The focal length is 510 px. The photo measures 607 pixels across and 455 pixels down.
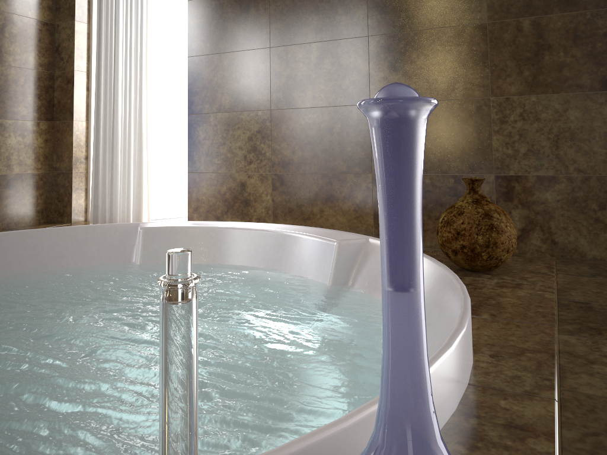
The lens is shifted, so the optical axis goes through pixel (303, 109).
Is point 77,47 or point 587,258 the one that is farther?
point 77,47

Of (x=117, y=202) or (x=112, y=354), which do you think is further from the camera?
(x=117, y=202)

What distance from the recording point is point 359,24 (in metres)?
2.70

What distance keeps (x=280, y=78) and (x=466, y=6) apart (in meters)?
1.06

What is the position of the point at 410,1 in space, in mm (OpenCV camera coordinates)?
(540, -546, 2583)

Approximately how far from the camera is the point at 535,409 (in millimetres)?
718

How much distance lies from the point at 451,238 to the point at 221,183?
1.79m

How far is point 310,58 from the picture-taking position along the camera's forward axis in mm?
2808

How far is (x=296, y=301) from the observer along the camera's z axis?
1401 millimetres

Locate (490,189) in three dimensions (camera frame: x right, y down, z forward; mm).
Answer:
(863, 367, 2364)

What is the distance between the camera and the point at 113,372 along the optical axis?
3.14 feet

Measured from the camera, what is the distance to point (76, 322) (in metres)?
1.26

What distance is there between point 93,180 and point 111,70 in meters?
0.74

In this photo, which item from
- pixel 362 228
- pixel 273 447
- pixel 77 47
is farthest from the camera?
pixel 77 47

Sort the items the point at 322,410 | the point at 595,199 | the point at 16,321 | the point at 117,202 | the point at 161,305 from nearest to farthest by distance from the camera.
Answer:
the point at 161,305 → the point at 322,410 → the point at 16,321 → the point at 595,199 → the point at 117,202

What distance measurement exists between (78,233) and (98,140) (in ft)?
5.09

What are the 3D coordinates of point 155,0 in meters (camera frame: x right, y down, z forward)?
(-1.16, -0.86, 4.02)

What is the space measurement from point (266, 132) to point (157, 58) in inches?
60.0

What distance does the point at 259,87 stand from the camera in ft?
9.65

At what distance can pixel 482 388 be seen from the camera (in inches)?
30.8

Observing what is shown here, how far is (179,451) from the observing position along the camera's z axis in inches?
12.7

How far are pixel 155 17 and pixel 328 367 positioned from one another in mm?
3494

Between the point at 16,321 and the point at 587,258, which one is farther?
the point at 587,258
